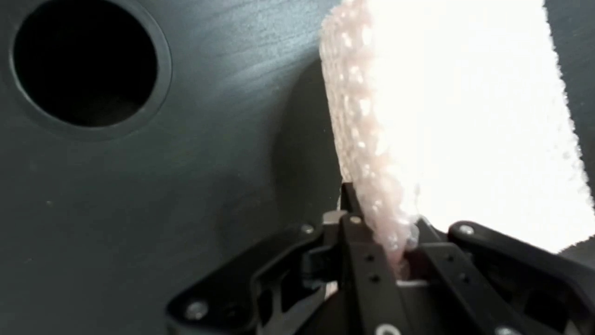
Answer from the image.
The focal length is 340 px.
Q: Measure the straight-line distance from the black tabletop at (126,200) to the surface at (20,116).
A: Around 7 cm
Q: Which lies at the greater depth: the black tabletop at (126,200) or the surface at (436,261)?
A: The black tabletop at (126,200)
Q: From the camera's viewpoint, is the surface at (246,164) closer in than the surface at (410,159)? (yes/no)
A: No
